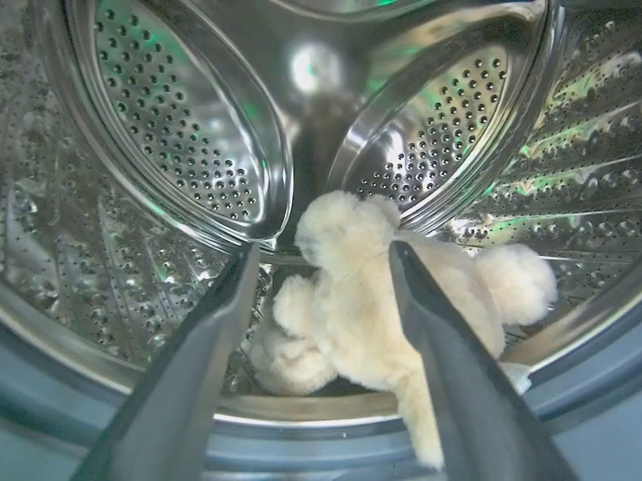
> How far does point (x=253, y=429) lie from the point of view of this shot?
Around 19.8 centimeters.
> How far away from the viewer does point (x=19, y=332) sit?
It's roughly 13.5 centimeters from the lens.
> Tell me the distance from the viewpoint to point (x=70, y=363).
I'd say 15.1 centimeters.
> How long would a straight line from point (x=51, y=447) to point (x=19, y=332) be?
Straight line: 4.8 centimeters.
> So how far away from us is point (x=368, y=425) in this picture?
It's 20.5 centimeters away.
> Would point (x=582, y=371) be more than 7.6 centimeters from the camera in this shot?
Yep
